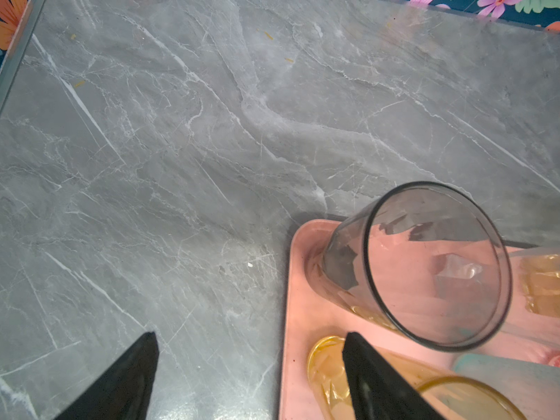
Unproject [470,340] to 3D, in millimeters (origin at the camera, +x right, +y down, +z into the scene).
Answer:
(96, 62, 131)

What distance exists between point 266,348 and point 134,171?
0.752ft

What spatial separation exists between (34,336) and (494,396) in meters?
0.340

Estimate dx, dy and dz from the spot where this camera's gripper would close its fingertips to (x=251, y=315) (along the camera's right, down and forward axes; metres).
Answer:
(-0.019, 0.051, 0.148)

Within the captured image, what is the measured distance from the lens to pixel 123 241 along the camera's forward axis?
232mm

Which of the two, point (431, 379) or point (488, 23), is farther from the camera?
point (488, 23)

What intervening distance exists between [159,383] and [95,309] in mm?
91

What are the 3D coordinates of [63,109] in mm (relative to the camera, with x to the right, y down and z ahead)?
(-255, -112, 251)

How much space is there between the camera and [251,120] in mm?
296

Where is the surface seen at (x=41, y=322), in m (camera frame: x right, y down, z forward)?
(-0.228, 0.100, 0.199)

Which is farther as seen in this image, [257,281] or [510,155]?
[510,155]

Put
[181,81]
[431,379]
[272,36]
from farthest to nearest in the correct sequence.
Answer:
[272,36]
[181,81]
[431,379]

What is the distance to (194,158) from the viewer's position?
26.9 cm

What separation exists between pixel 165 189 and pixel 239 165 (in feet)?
0.292

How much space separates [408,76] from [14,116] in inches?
20.05

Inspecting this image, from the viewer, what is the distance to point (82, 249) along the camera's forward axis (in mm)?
221

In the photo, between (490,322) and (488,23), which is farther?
(488,23)

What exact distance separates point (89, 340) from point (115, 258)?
7.3cm

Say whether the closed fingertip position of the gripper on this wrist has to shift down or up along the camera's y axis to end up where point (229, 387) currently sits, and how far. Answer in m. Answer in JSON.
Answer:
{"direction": "down", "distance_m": 0.109}

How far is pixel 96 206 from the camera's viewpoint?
0.767 feet

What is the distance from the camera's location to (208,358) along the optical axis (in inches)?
8.79

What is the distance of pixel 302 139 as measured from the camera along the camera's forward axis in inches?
11.97

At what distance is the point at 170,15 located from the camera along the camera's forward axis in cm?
31.0

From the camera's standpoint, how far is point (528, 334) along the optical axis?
29.8cm

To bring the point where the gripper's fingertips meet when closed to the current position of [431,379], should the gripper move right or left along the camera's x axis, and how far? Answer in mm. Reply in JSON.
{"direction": "right", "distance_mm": 84}

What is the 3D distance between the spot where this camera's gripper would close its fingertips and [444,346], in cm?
9.7

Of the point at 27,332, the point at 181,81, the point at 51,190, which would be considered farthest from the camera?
the point at 181,81
